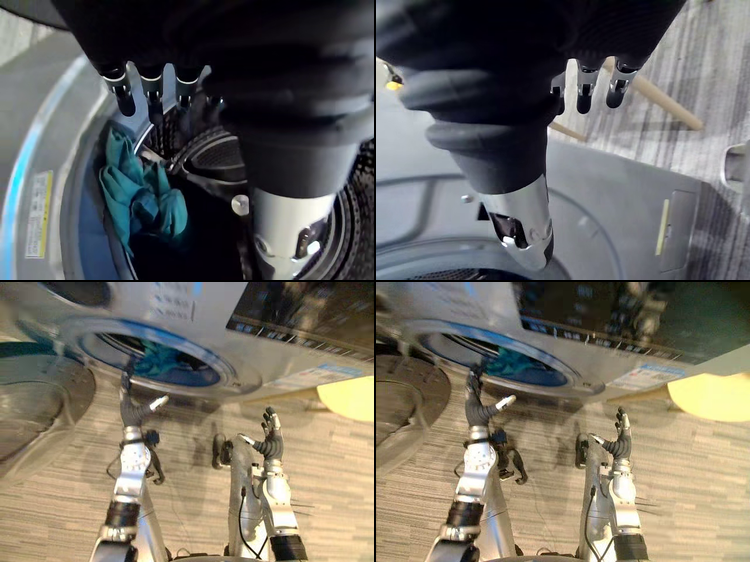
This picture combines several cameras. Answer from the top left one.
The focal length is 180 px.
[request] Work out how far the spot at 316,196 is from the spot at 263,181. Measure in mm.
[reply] 18mm.
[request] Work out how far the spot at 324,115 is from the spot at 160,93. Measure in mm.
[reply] 123mm.
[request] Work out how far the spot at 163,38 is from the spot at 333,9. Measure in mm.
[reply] 51mm.
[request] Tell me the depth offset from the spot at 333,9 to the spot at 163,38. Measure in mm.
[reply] 25mm.
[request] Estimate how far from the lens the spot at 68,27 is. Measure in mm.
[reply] 71mm.
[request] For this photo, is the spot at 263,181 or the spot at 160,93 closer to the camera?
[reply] The spot at 263,181.
